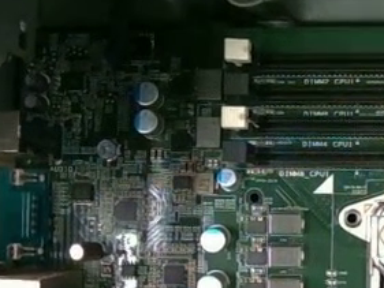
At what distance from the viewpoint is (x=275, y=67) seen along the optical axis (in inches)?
6.99

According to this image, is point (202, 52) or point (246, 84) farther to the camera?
point (202, 52)

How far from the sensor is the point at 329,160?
6.73 inches

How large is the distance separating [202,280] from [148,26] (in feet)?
0.281

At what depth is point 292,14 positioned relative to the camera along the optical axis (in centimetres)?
17.6

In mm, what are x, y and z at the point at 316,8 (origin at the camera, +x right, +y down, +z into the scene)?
(39, -42, 172)

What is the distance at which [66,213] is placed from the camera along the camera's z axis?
0.191 meters

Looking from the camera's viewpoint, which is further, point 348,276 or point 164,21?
point 164,21

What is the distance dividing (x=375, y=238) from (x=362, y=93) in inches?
1.83

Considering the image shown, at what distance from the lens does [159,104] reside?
0.606ft

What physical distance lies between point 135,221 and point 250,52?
2.64 inches

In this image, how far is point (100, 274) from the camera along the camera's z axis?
18.6 cm

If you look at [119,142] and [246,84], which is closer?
[246,84]

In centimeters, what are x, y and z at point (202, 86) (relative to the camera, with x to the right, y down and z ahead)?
(0.4, -1.8, 18.3)

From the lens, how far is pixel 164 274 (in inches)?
7.07

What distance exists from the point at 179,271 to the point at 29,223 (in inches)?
2.05

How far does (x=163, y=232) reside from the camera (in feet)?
0.598

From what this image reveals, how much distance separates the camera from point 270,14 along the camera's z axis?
0.574 ft

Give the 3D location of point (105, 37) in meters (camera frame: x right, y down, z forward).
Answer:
(-0.028, -0.035, 0.195)

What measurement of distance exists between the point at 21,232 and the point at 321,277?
0.326ft

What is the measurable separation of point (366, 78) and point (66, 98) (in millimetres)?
101
